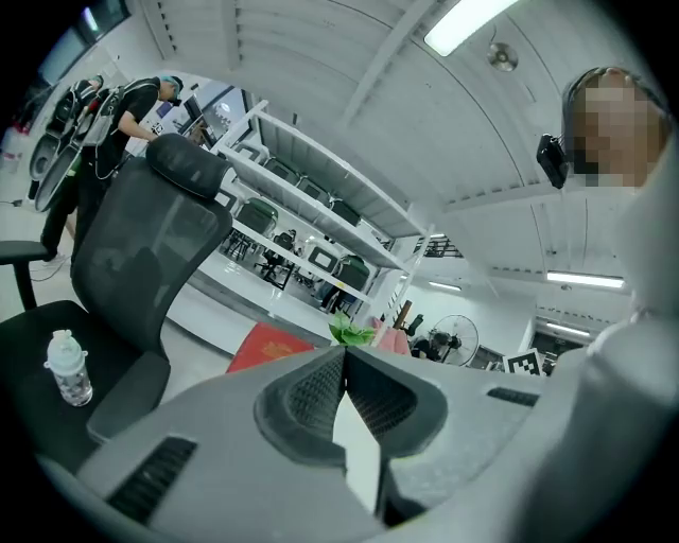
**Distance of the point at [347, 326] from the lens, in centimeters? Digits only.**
45.3

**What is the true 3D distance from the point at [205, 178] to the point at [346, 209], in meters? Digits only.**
1.054

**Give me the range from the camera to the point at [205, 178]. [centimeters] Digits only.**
34.7

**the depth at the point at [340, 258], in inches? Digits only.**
52.2

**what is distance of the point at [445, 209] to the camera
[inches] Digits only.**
82.2

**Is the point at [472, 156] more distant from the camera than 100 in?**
No

